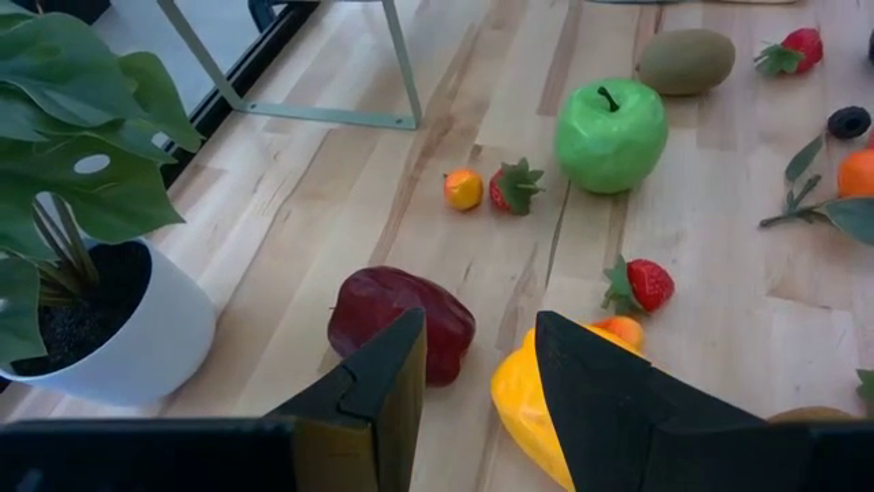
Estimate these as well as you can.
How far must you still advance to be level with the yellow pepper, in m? Roughly 0.076 m
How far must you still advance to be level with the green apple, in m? Roughly 0.194 m
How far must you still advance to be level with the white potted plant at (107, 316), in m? Roughly 0.126 m
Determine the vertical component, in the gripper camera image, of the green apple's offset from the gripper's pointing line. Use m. Up 0.029 m
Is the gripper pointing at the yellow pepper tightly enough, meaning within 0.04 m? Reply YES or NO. NO
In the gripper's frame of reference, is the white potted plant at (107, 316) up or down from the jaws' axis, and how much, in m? Down 0.066 m
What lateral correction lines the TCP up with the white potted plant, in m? Left 0.202 m
